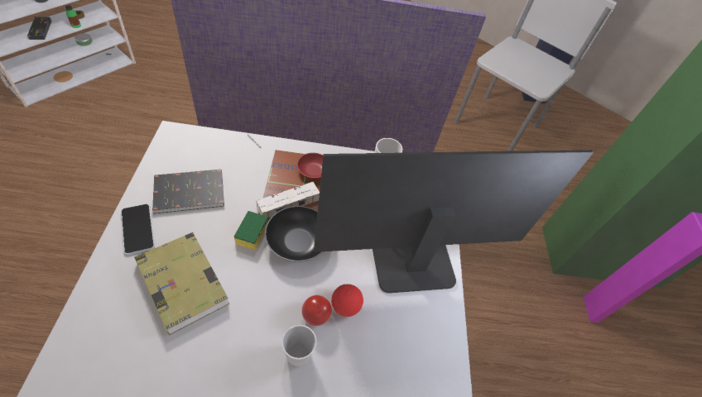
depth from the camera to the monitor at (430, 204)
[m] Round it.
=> 1.0 metres
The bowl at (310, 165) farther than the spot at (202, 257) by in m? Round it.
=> 0.3 metres
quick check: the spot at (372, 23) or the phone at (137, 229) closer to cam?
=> The phone at (137, 229)
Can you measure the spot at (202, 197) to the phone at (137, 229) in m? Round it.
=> 0.2 metres
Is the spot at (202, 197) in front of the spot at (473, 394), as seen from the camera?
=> Yes
